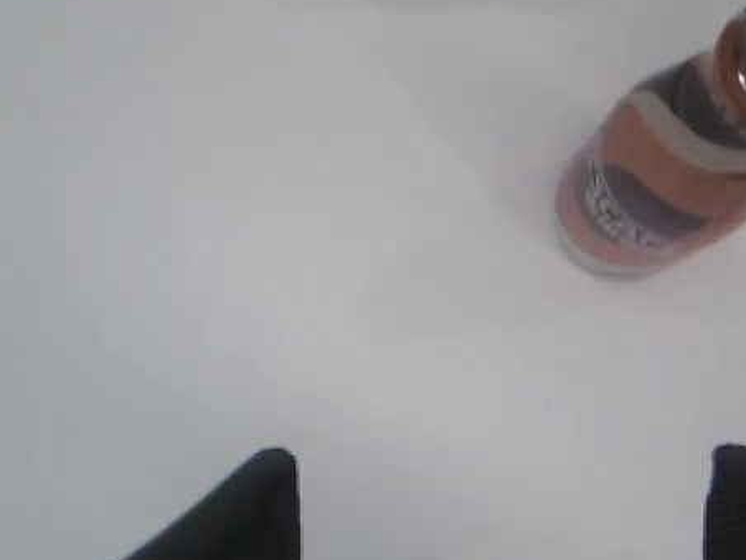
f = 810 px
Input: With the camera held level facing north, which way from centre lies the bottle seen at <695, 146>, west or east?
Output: east
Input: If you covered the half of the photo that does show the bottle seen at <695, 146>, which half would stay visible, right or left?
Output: left
